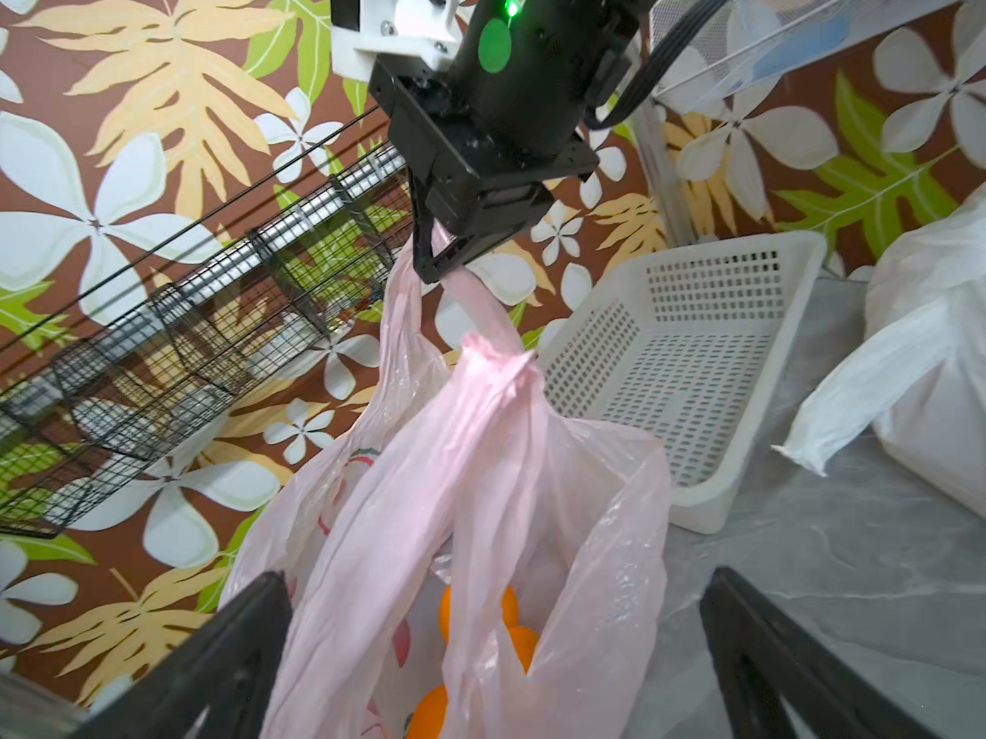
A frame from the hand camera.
What's the horizontal offset of the white plastic bag at <973, 372> from the tool tip in this view in millimetres?
Roughly 291 mm right.
Forward gap along the gripper's pointing direction between gripper tips and the white plastic bag at <973, 372> in millimetres?
Roughly 162 mm ahead of the tips.
